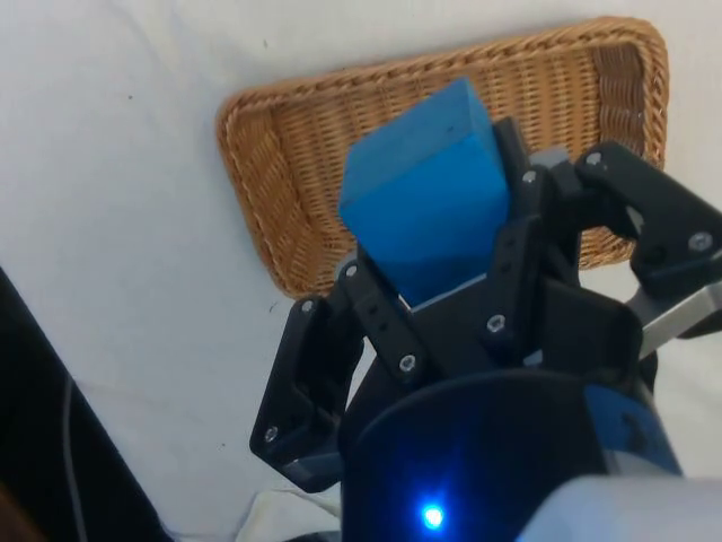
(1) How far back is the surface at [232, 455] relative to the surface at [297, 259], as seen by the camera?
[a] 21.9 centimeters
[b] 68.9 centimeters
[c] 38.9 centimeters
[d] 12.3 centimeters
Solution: a
